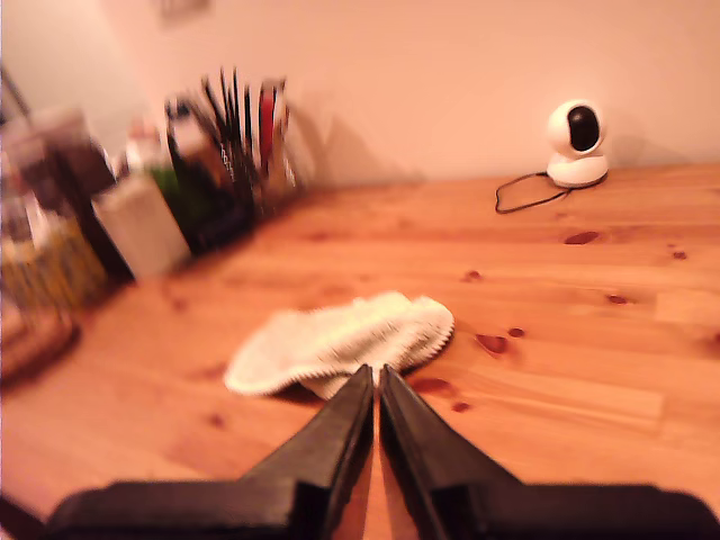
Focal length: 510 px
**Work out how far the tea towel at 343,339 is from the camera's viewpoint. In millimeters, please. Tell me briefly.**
The tea towel at 343,339 has a depth from the camera of 485 mm.

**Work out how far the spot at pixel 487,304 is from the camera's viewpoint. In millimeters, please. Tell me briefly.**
The spot at pixel 487,304 has a depth from the camera of 569 mm.

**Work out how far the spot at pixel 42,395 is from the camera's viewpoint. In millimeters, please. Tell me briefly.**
The spot at pixel 42,395 has a depth from the camera of 668 mm.

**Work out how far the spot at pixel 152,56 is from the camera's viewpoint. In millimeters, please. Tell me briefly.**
The spot at pixel 152,56 has a depth from the camera of 1087 mm.

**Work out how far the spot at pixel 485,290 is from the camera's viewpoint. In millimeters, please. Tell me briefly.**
The spot at pixel 485,290 has a depth from the camera of 591 mm.

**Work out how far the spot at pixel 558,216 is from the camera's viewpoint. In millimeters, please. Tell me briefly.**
The spot at pixel 558,216 has a depth from the camera of 689 mm.

